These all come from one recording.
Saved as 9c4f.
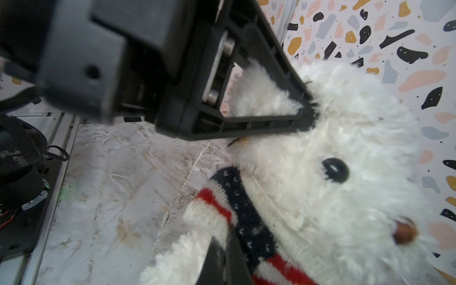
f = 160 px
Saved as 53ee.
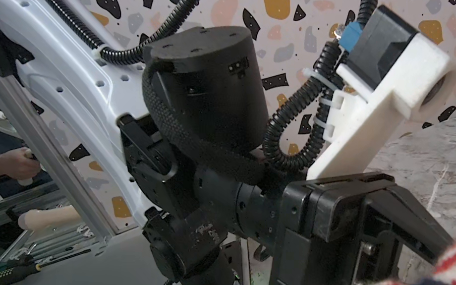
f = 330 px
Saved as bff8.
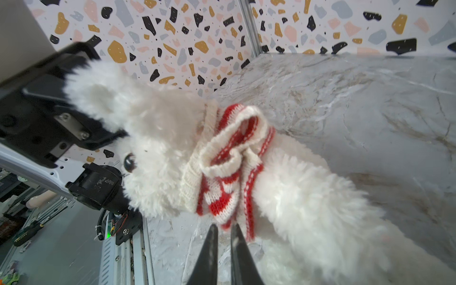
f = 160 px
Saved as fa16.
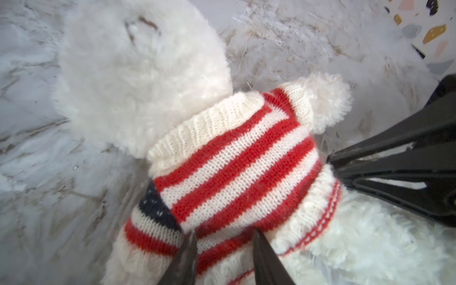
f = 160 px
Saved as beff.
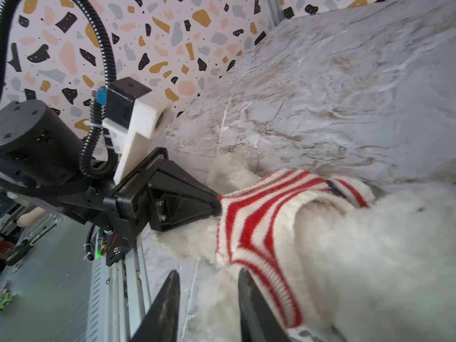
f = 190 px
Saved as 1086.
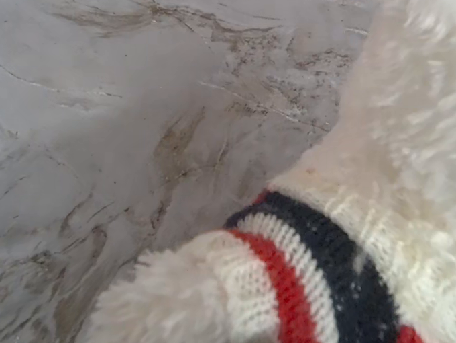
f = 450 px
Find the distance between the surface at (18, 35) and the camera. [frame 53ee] 34.9 cm.
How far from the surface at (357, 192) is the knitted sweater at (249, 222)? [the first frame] 5.7 cm.
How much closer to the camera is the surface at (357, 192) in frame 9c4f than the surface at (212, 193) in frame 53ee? 15.7 cm.
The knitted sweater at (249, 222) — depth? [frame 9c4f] 9.0 cm.
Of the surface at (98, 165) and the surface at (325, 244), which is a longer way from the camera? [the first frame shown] The surface at (98, 165).
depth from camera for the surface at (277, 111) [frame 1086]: 37.0 cm.
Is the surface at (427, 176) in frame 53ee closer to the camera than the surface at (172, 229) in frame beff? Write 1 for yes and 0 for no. 0
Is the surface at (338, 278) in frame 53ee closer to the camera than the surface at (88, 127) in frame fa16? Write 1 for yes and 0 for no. 0
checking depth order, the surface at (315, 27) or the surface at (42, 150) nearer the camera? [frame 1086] The surface at (42, 150).
